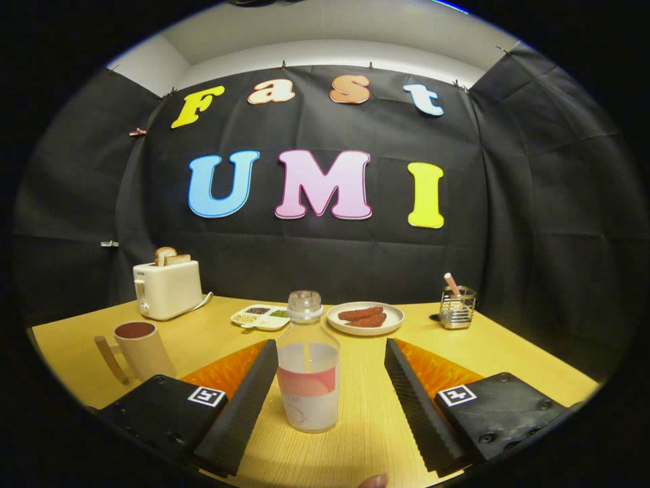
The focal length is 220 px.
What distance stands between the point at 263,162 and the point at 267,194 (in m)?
0.16

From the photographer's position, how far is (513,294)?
1.944 feet

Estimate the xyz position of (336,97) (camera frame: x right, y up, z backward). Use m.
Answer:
(0.039, 0.749, -0.785)

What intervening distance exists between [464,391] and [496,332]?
518 millimetres

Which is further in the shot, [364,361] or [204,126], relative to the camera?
[204,126]

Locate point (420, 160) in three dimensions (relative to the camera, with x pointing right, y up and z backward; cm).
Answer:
(36.8, 38.2, -75.9)

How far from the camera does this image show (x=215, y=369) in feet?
0.30

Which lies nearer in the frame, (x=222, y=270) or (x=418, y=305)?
(x=418, y=305)

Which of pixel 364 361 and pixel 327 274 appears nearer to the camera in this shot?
pixel 364 361

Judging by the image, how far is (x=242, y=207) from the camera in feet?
2.54

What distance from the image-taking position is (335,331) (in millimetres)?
493

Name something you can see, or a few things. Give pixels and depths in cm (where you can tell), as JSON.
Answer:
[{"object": "clear plastic bottle", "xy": [308, 369]}, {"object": "metal wire holder", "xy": [458, 306]}, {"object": "beige cup", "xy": [142, 348]}, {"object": "wooden table", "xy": [506, 352], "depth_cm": 27.8}, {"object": "white toaster", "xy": [168, 288], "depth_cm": 46.7}, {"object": "small divided dish", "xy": [261, 316], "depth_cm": 53.6}]

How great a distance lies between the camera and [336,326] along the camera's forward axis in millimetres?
494

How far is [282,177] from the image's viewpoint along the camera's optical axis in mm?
773

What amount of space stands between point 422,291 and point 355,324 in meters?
0.38

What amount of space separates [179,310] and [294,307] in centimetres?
52.7

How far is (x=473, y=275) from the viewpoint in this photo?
738mm

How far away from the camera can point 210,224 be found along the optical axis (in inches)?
30.72
